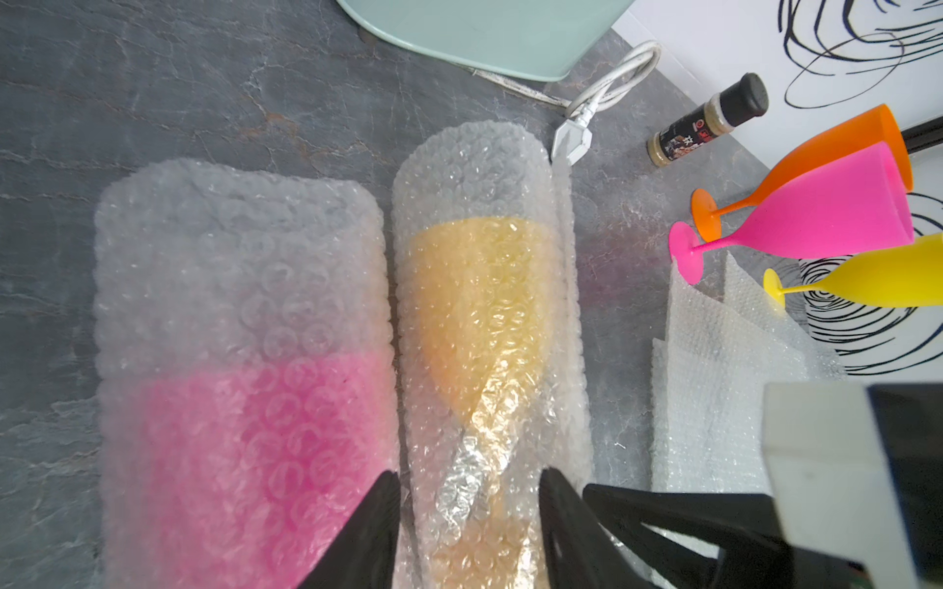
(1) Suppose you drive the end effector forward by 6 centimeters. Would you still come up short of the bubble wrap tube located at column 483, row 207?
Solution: yes
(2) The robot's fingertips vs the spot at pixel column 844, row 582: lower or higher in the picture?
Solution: higher
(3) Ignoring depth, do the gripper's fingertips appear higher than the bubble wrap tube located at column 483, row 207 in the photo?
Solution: no
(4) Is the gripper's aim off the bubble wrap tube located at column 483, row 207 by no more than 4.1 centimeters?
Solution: no
